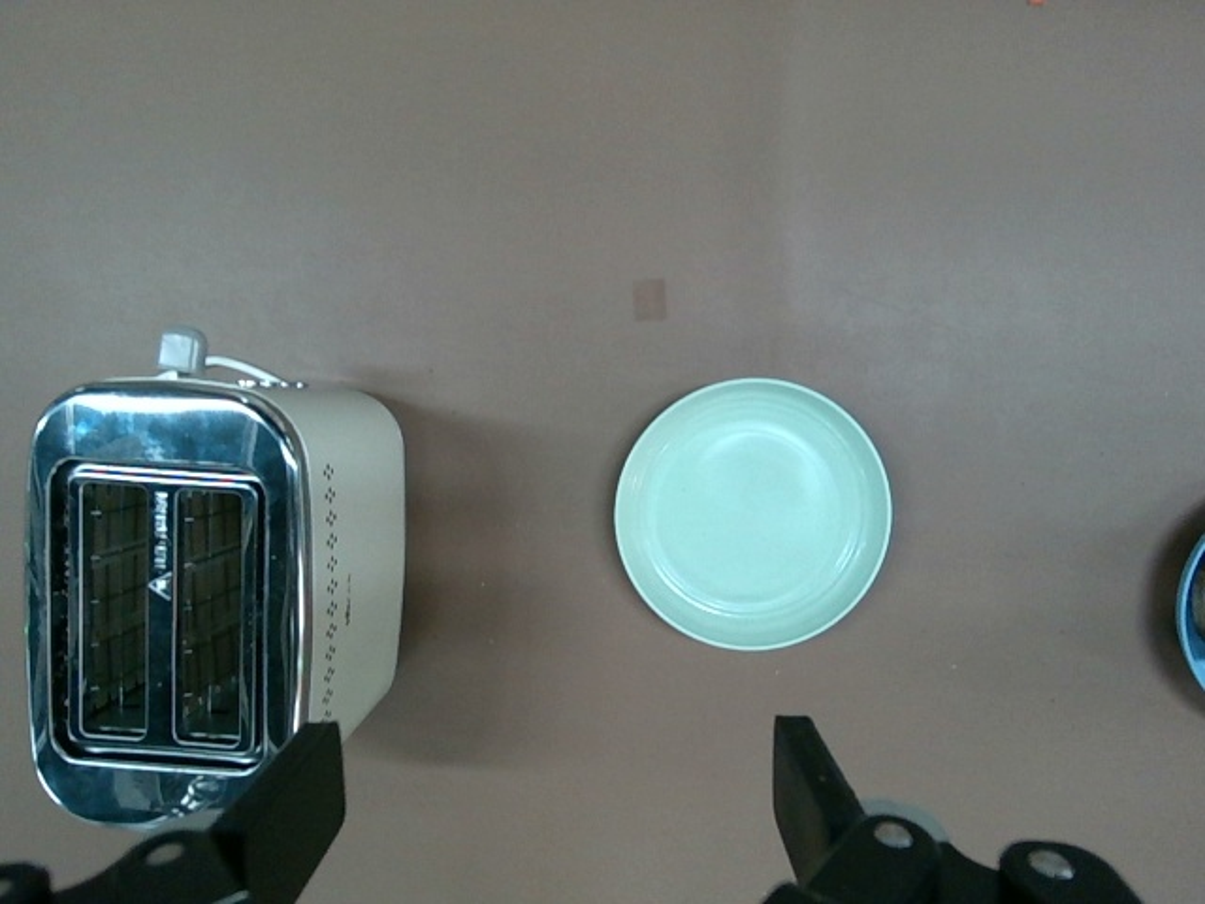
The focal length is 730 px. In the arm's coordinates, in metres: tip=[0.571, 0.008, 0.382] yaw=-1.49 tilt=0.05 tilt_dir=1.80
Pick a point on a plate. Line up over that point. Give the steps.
Plate: pixel (755, 494)
Where the gripper would land: (621, 497)
Error right in the image ≈ 0.098 m
Error up in the image ≈ -0.002 m
Image right, in the arm's axes = (cos(yaw), sin(yaw)) = (cos(-1.49), sin(-1.49)) = (0.081, -0.997)
Image up, in the arm's axes = (-sin(yaw), cos(yaw)) = (0.997, 0.081)
Move = error right * image right + error up * image up = 0.098 * (0.081, -0.997) + (-0.002) * (0.997, 0.081) = (0.006, -0.098) m
New position = tip + move = (0.571, 0.008) + (0.006, -0.098) = (0.577, -0.090) m
Length of the move = sqrt(0.006^2 + (-0.098)^2) = 0.098 m
Lined up before moving (within 0.02 m)? 0.098 >= 0.02, so no
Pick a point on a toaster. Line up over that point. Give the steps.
Toaster: pixel (215, 545)
Where the gripper would land: (621, 497)
Error right in the image ≈ -0.221 m
Error up in the image ≈ -0.003 m
Image right, in the arm's axes = (cos(yaw), sin(yaw)) = (cos(-1.49), sin(-1.49)) = (0.081, -0.997)
Image up, in the arm's axes = (-sin(yaw), cos(yaw)) = (0.997, 0.081)
Move = error right * image right + error up * image up = -0.221 * (0.081, -0.997) + (-0.003) * (0.997, 0.081) = (-0.021, 0.220) m
New position = tip + move = (0.571, 0.008) + (-0.021, 0.220) = (0.550, 0.228) m
Length of the move = sqrt((-0.021)^2 + 0.220^2) = 0.221 m
Lined up before moving (within 0.02 m)? 0.221 >= 0.02, so no
